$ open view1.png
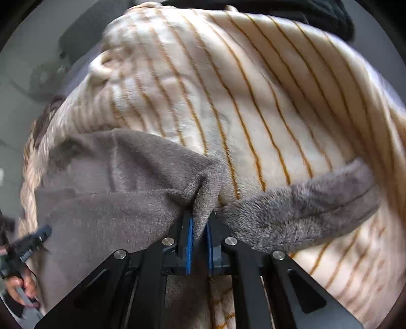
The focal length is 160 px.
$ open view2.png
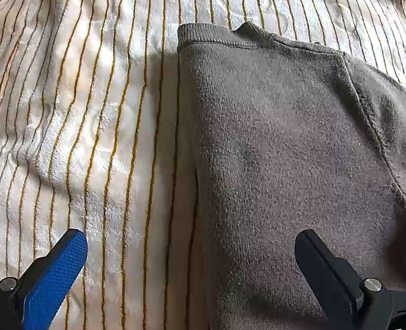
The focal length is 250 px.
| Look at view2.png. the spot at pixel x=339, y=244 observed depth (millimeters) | 167 |
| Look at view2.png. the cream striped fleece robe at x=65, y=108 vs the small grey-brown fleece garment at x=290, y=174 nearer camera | small grey-brown fleece garment |
